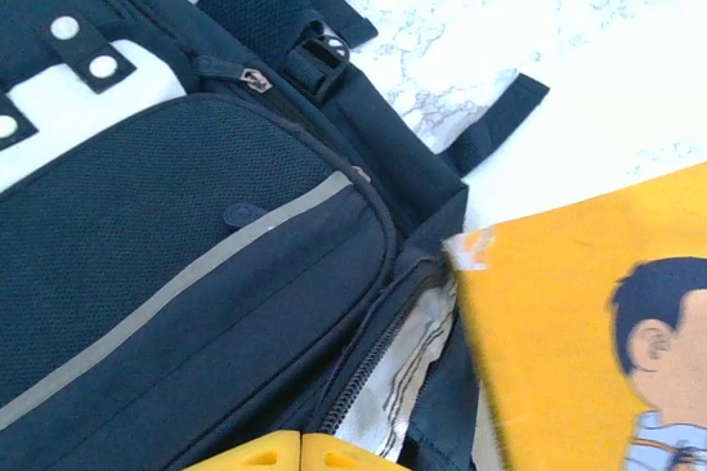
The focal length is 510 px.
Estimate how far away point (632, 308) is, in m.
0.158
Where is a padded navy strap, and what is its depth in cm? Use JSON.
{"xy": [475, 144], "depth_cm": 32.6}
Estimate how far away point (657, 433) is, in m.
0.149
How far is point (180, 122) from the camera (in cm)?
22.6
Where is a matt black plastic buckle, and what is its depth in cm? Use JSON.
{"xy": [325, 54], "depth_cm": 26.4}
